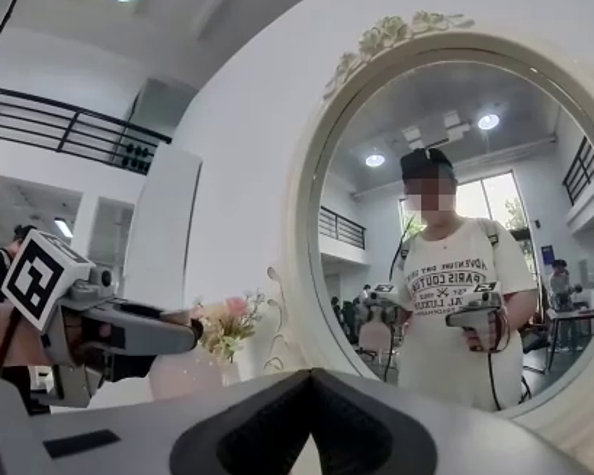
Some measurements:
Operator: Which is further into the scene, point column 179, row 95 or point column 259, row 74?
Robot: Point column 179, row 95.
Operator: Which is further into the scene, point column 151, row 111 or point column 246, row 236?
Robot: Point column 151, row 111.
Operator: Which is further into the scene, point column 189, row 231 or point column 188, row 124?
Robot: Point column 188, row 124.
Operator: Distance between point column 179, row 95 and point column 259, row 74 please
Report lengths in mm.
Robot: Roughly 4276 mm.
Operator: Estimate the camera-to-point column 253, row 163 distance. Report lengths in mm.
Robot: Roughly 656 mm.
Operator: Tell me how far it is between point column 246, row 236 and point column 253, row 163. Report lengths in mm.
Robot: Roughly 234 mm.
